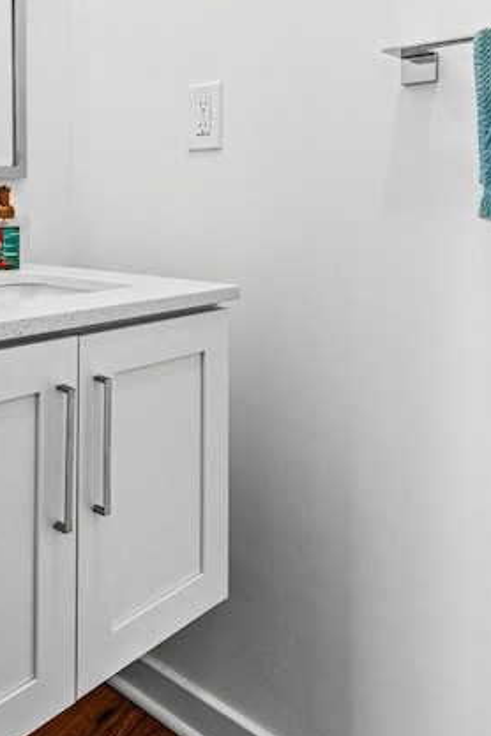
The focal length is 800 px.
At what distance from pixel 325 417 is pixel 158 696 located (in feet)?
2.25

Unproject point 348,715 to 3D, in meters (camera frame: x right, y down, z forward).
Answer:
(0.15, 0.51, 1.39)

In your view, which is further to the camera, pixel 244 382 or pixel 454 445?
pixel 244 382

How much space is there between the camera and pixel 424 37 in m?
1.10

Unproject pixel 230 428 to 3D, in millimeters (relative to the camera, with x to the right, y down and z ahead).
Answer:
(-31, 96, 1464)

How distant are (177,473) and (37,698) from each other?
0.33m

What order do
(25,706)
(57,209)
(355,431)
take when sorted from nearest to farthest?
(25,706) < (355,431) < (57,209)

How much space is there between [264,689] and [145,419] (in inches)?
24.1

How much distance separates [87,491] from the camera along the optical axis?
1048mm

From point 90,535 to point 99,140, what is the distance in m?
0.85

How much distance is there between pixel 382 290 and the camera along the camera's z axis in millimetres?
1220

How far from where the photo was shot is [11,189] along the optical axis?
4.98 ft

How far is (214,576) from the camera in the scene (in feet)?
4.31

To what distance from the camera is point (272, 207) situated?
1.32 m

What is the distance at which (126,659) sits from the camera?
1.18 meters

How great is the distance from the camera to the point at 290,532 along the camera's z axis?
141 centimetres

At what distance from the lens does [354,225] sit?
4.03ft

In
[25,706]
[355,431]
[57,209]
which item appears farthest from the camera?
[57,209]

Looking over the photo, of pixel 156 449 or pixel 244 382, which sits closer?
pixel 156 449

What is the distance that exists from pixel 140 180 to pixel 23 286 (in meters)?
0.31

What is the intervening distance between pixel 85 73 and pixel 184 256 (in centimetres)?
47

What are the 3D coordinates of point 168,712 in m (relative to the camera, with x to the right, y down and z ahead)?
(-0.15, 0.62, 1.63)

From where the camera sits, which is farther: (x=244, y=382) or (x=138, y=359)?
(x=244, y=382)
